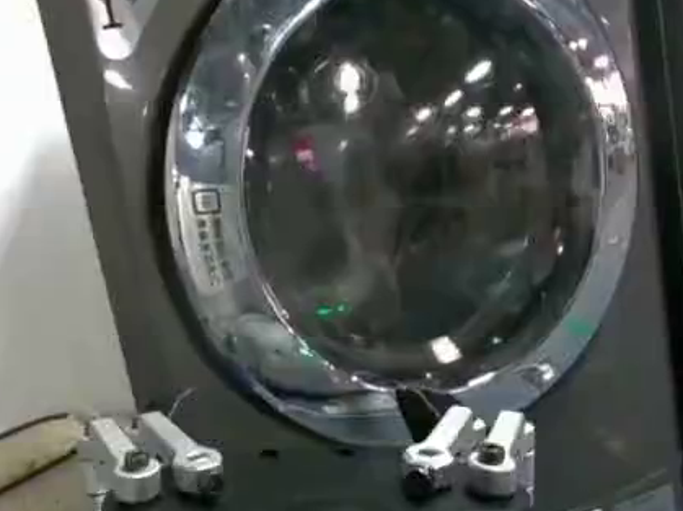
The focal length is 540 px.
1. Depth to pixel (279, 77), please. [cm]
Around 54.5 cm.
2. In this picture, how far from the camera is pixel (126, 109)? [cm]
Around 48.8 cm.
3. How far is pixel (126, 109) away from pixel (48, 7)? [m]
Around 0.119 m.
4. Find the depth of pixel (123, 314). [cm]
Around 51.8 cm.
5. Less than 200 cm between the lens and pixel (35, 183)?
Yes.
